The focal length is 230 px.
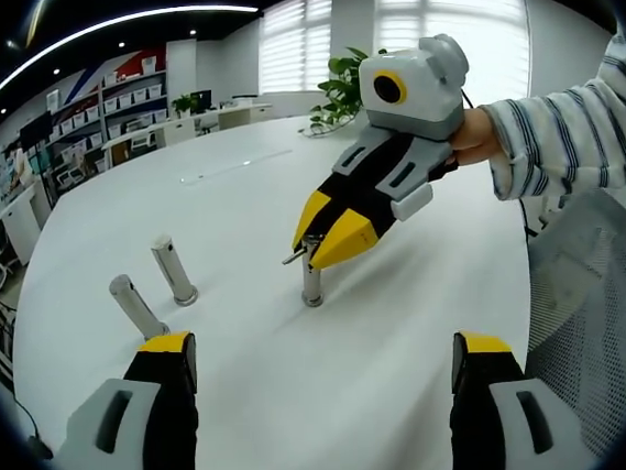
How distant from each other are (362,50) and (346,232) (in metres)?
2.958

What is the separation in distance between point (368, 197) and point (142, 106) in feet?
16.934

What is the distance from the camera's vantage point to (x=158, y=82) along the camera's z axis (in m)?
3.128

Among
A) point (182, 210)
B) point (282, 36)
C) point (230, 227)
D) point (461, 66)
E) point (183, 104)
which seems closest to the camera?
point (461, 66)

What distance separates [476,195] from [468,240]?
0.208m

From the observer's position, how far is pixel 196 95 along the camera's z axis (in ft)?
8.683

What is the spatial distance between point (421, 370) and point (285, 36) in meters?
4.180

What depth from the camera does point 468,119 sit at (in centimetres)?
14.6

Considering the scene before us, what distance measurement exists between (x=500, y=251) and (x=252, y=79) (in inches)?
184.98

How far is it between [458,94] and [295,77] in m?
3.691

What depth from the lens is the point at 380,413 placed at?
11.3cm

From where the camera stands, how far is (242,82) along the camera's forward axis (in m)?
3.790

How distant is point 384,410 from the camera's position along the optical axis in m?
0.115

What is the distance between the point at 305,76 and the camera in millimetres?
2851

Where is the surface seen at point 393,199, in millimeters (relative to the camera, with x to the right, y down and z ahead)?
(52, -23, 143)

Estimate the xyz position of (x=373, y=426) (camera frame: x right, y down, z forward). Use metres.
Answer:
(0.037, 0.121, 0.106)

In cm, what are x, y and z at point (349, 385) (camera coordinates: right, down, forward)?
(2.4, 10.2, 13.2)

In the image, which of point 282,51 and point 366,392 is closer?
point 366,392

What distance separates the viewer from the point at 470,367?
6.9 cm

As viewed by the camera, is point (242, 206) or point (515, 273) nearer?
point (515, 273)

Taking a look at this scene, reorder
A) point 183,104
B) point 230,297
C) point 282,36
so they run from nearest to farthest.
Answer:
1. point 230,297
2. point 183,104
3. point 282,36

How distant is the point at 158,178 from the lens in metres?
0.468

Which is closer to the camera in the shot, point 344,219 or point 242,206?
point 344,219
